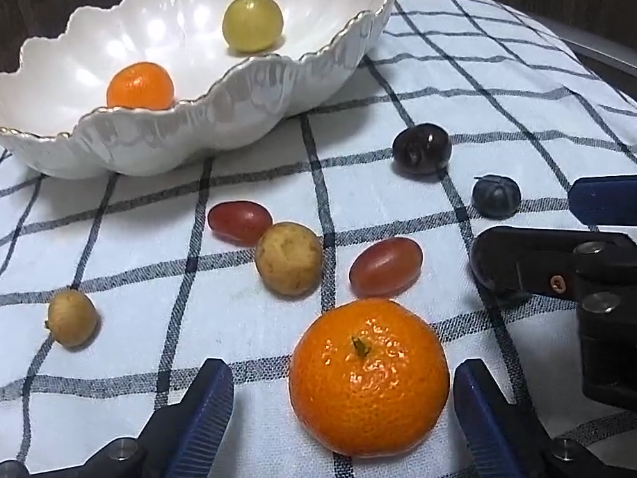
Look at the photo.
I'd like to know the width of the large orange seen at (368, 377). Answer in centimeters. Roughly is fine.
=> 4
The large orange seen at (368, 377) and the yellow-green fruit seen at (251, 23): which of them is farther from the lens?
=> yellow-green fruit
Work out how far the white scalloped bowl seen at (154, 130) is from the camera's viewpoint. Answer in centimeters. Roughly is fine.
=> 16
